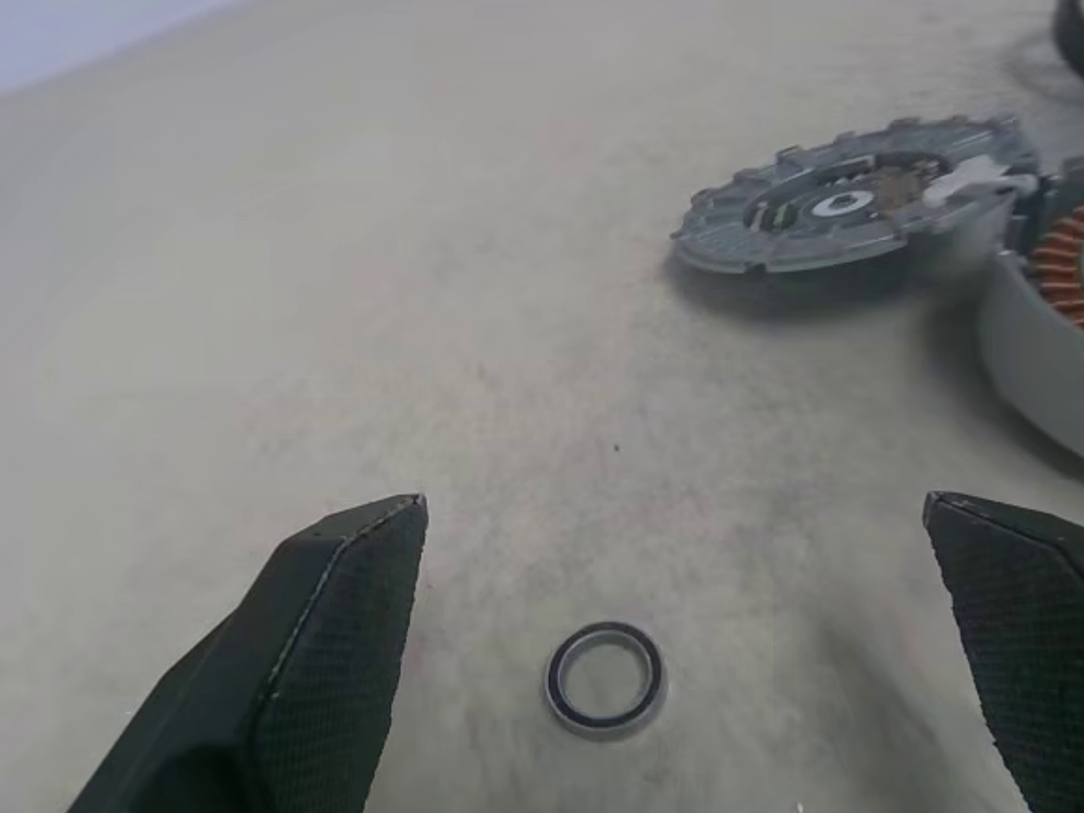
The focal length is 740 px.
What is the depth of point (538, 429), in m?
0.165
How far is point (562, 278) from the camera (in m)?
0.207
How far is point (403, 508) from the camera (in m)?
0.101
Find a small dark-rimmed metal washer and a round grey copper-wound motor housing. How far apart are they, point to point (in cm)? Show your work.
Small dark-rimmed metal washer: at (607, 632), depth ~ 12.4 cm
Round grey copper-wound motor housing: at (832, 205), depth ~ 18.7 cm
Offset in the image plane ~ 11.0 cm
Depth offset = 18.7 - 12.4 = 6.3 cm
Straight-line distance = sqrt(offset in the image plane**2 + depth offset**2) = sqrt(11.0**2 + 6.3**2) = 12.7 cm
